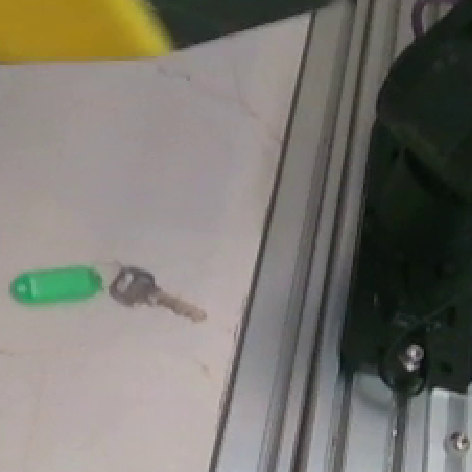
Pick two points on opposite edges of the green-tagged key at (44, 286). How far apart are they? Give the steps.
Actual span: about 4.9 cm
Edges: (11, 290), (102, 281)
Span in pixels = sqrt((102 - 11)^2 + (290 - 281)^2) = 91 px
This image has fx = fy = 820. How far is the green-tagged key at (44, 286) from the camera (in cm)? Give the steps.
Depth = focal length * actual span / span in pixels = 820 * 4.9 / 91 = 44.2 cm
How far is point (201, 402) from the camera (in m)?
0.42
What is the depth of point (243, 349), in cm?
43.9
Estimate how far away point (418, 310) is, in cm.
44.3
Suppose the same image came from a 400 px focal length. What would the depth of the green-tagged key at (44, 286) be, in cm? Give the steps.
Depth = focal length * actual span / span in pixels = 400 * 4.9 / 91 = 21.5 cm
